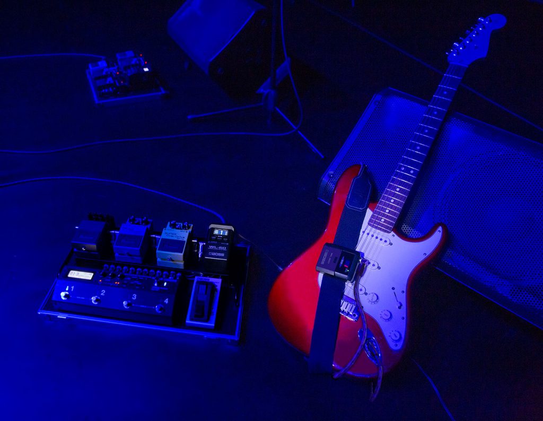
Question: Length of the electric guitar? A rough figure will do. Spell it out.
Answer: Eighty-seven centimetres.

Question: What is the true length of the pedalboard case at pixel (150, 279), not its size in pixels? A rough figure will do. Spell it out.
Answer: Forty-three centimetres.

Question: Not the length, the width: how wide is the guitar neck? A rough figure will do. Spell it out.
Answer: Five centimetres.

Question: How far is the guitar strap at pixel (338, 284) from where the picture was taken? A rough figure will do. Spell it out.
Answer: One hundred twenty-seven centimetres.

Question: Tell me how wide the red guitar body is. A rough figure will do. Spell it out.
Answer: Thirty-one centimetres.

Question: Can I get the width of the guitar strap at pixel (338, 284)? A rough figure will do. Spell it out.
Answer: Five centimetres.

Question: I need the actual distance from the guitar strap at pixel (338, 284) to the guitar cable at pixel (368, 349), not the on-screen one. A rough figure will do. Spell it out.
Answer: Fifteen centimetres.

